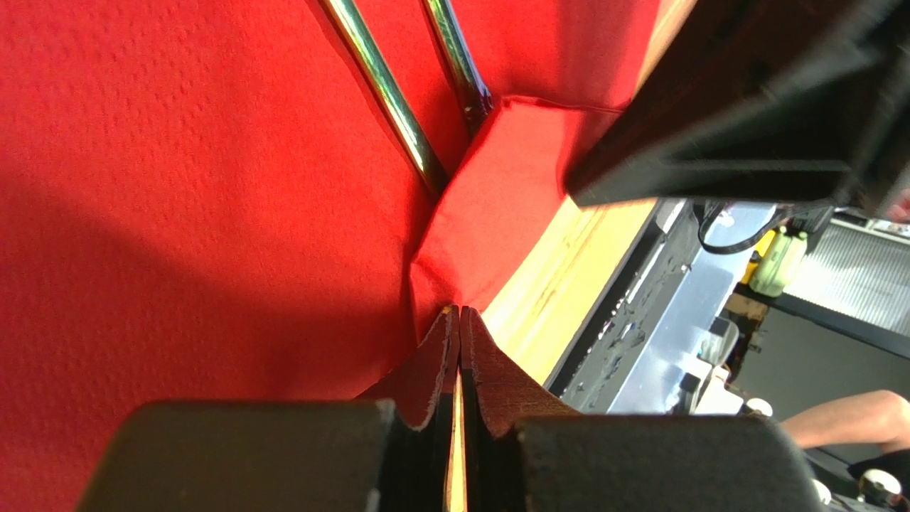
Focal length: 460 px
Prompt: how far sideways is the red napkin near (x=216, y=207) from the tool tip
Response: 43 mm to the left, roughly.

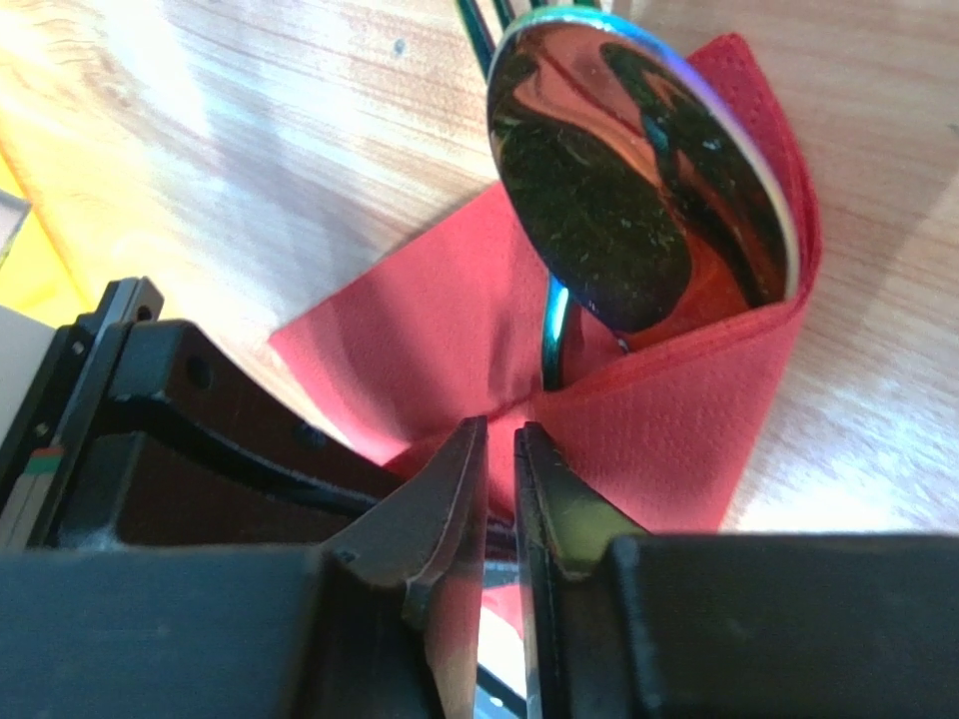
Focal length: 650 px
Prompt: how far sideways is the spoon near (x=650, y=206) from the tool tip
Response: 22 mm to the right, roughly.

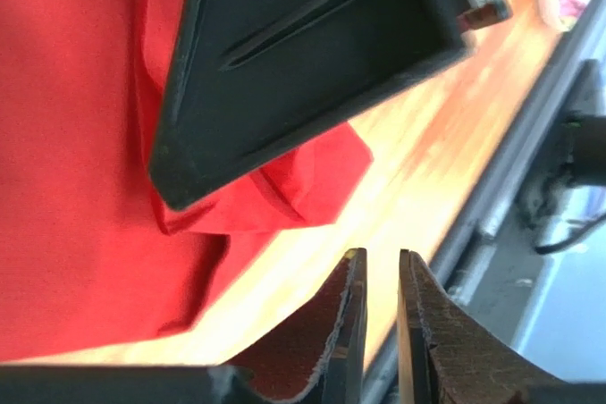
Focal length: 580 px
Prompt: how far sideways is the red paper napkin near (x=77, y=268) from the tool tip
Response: 97 mm to the left, roughly.

